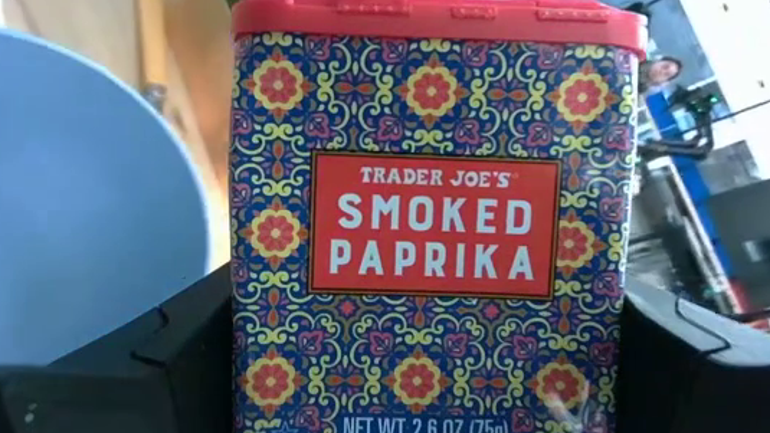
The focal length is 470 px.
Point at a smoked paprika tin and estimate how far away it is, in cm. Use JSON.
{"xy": [432, 157], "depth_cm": 7.0}
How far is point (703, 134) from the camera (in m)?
3.395
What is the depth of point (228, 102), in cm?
31.0
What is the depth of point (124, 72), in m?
0.298
